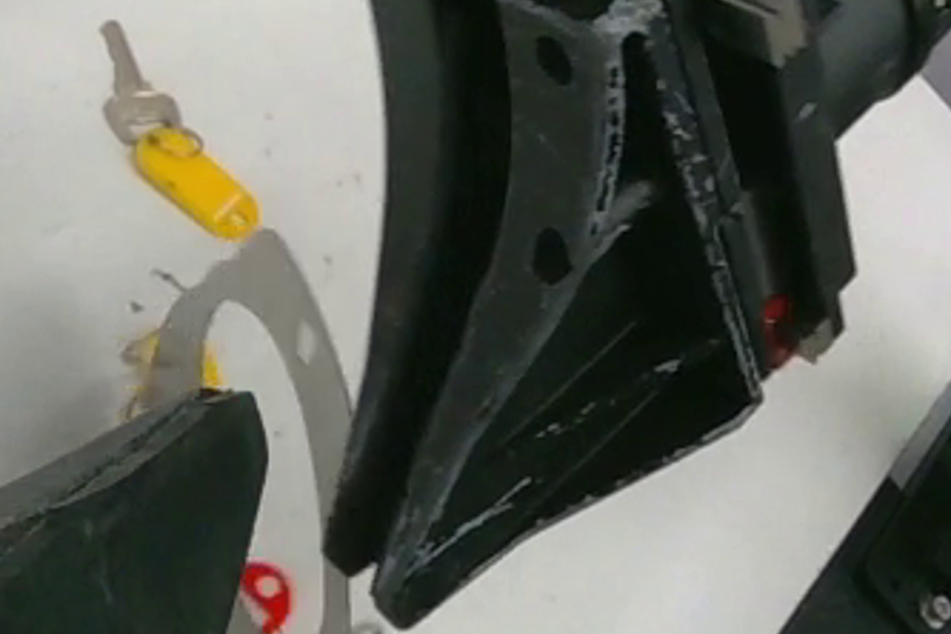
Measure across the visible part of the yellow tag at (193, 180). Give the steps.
Actual size ≈ 4.9 cm
Opposite edges: (146, 133), (247, 234)
Size in pixels = √((247 - 146)² + (234 - 133)²) = 143 px
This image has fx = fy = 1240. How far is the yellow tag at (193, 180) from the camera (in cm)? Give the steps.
Distance = focal length · actual size / size in pixels = 1240 · 4.9 / 143 = 42.5 cm
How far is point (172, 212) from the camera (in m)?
0.421
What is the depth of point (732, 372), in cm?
22.7
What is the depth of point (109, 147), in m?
0.421
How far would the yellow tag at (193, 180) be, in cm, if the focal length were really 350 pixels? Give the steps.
Distance = focal length · actual size / size in pixels = 350 · 4.9 / 143 = 12.0 cm
